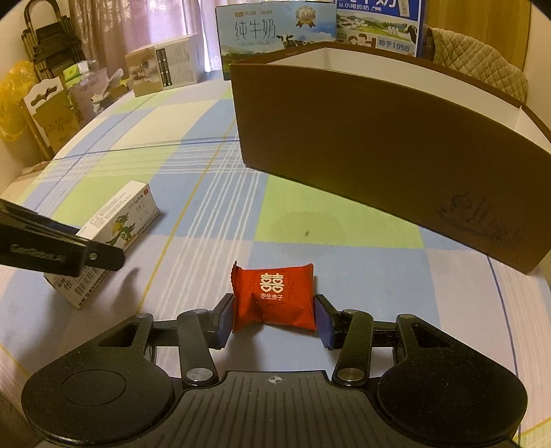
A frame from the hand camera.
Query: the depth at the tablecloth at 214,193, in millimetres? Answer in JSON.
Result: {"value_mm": 259}
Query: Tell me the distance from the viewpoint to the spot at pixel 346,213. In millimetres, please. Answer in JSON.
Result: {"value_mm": 230}
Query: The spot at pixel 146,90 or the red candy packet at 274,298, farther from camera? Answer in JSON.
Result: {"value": "spot at pixel 146,90"}
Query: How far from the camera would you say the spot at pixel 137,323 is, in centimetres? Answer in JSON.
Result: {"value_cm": 8.0}
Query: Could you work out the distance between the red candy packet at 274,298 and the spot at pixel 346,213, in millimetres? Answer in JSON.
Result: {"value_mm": 130}
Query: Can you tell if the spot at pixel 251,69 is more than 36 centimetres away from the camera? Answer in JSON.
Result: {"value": false}
